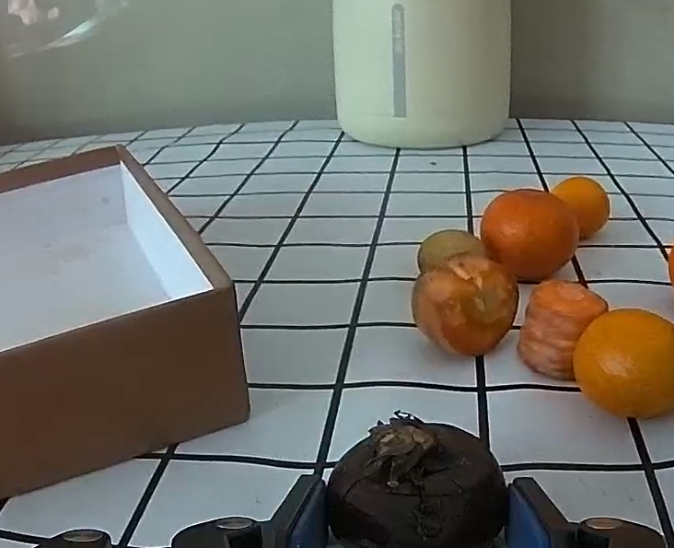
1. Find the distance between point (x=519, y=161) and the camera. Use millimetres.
451 millimetres.
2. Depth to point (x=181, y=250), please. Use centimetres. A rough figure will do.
25 centimetres.
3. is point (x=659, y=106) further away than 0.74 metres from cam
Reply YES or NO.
NO.
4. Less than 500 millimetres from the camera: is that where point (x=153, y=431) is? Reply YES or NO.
YES.
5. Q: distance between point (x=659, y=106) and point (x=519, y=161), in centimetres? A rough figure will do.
22 centimetres.
